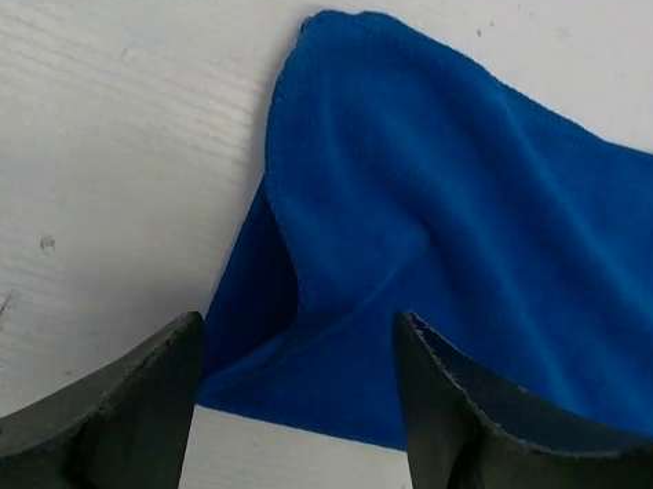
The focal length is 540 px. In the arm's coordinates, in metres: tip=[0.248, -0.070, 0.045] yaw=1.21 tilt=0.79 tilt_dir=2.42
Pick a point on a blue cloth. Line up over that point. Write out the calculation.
Blue cloth: at (587, 265)
Spot straight below the gripper: (269, 291)
Gap right in the image ≈ 0.138 m
Gap up in the image ≈ 0.001 m
Image right, in the arm's axes = (cos(yaw), sin(yaw)) = (cos(1.21), sin(1.21)) = (0.353, 0.936)
Image up, in the arm's axes = (-sin(yaw), cos(yaw)) = (-0.936, 0.353)
Move = gap right × image right + gap up × image up = 0.138 × (0.353, 0.936) + 0.001 × (-0.936, 0.353) = (0.048, 0.130) m
New position = tip + move = (0.248, -0.070) + (0.048, 0.130) = (0.296, 0.060) m
Distance to move = √(0.048² + 0.130²) = 0.139 m
Already lined up (within 0.02 m)? 0.139 ≥ 0.02, so no
